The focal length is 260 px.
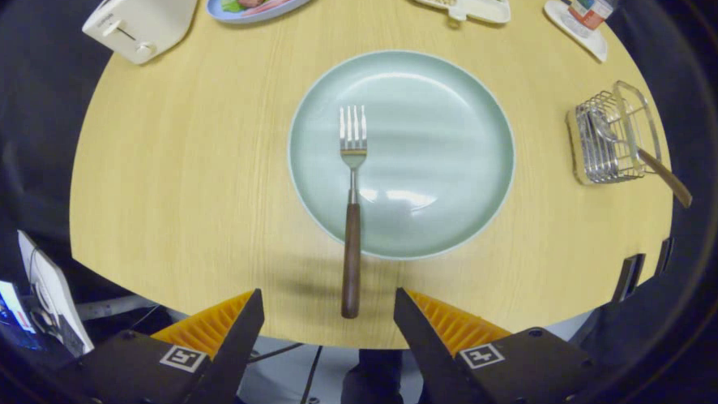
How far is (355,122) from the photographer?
23.1 cm

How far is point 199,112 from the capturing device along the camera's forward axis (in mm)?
254

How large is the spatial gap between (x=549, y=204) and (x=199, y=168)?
1.242 feet

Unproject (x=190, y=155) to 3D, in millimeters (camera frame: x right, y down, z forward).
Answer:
(-193, -58, 250)

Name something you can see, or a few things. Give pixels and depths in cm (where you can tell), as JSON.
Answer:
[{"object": "fork", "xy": [351, 208], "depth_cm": 20.1}, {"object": "pale green plate", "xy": [441, 143], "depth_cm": 22.7}, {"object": "wire cutlery holder", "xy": [608, 135]}, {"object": "spoon", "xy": [644, 156]}, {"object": "white toaster", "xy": [142, 10]}, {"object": "round wooden table", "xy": [175, 161], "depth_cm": 25.1}]

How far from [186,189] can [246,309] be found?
7.92 inches

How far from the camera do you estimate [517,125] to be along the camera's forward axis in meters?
0.23

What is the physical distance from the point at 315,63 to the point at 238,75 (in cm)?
9.8

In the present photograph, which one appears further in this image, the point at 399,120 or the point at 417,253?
the point at 399,120

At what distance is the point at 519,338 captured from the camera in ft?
0.25

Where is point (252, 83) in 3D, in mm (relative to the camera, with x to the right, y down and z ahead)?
(-121, -154, 252)

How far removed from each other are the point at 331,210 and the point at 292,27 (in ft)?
0.91

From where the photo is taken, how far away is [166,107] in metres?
0.26

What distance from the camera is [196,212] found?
0.796 feet

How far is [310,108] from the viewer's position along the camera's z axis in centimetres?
21.9

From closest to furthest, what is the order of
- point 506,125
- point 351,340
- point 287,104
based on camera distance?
point 506,125 → point 351,340 → point 287,104

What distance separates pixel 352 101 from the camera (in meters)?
0.23

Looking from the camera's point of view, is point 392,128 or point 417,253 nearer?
point 417,253
